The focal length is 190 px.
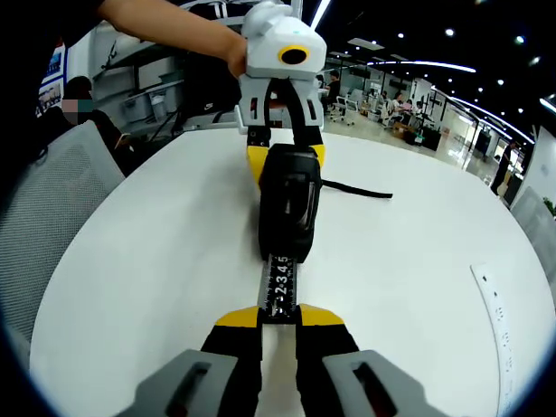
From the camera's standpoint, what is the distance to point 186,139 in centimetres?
43.5

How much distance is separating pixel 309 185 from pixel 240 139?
33.4 centimetres

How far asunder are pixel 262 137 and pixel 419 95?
6032 millimetres

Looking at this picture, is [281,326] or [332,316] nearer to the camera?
[332,316]

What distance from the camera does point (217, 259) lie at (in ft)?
0.55

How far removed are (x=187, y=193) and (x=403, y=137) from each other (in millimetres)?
4784

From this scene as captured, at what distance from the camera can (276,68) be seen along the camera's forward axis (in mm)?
150

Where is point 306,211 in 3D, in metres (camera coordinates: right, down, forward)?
(0.021, 0.002, 0.140)

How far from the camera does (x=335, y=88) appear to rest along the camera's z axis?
396.7 centimetres

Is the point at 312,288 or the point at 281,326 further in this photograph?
the point at 312,288

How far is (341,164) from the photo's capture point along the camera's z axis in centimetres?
33.7

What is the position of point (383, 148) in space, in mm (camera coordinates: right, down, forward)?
(294, -170, 457)

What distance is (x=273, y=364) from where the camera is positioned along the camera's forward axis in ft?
0.32

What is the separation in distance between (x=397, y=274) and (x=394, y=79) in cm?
635.0

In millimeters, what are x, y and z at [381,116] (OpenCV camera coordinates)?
(2738, -2514, 4162)

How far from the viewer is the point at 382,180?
11.97 inches

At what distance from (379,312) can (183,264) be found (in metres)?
0.18

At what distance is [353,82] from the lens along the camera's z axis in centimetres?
440.2

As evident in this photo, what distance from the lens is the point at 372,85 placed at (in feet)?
14.03

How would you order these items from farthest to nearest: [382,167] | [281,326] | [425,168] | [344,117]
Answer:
[344,117], [425,168], [382,167], [281,326]

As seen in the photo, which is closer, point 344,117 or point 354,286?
point 354,286

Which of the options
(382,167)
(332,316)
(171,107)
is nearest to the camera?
(332,316)

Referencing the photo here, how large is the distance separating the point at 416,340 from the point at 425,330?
0.050ft
